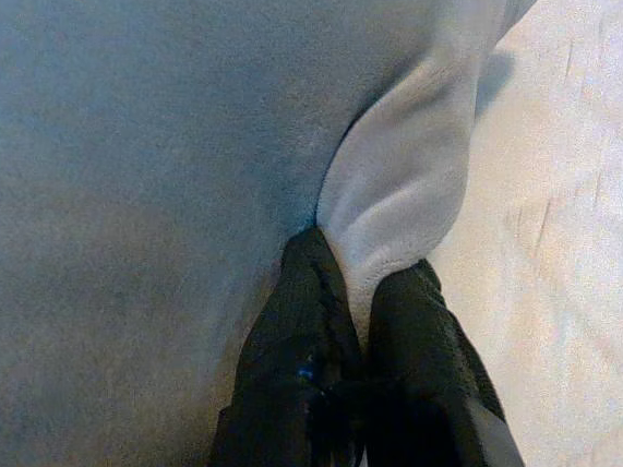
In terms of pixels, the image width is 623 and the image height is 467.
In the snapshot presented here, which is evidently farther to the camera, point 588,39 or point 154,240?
point 588,39

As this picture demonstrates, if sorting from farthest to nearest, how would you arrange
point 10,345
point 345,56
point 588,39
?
point 588,39
point 345,56
point 10,345

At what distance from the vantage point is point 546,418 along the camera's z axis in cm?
15.4

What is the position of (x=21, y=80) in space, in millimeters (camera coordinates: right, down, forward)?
(-43, -23, 66)

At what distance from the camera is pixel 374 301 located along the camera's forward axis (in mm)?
76

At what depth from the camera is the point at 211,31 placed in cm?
7.2

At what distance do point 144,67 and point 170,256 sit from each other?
0.032m

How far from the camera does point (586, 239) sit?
0.622 ft

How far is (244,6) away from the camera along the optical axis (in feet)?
0.236

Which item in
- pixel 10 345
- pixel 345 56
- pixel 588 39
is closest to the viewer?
pixel 10 345

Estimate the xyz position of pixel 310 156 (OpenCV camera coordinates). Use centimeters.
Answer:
(0.0, -1.6, 9.1)

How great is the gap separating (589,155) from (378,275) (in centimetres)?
19.1

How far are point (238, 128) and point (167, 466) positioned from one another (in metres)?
0.059

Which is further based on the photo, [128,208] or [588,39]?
[588,39]

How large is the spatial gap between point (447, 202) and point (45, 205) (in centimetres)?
7.3

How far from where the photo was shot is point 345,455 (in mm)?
64

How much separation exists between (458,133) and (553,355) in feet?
0.363

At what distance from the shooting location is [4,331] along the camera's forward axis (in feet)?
0.209

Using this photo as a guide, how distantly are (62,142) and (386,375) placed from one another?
0.060 meters

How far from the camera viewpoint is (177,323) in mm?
79

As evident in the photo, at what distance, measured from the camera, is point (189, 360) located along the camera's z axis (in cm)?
7.9

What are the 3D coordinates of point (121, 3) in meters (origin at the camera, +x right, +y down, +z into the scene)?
(-0.029, -0.035, 0.067)

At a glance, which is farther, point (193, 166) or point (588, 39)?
point (588, 39)
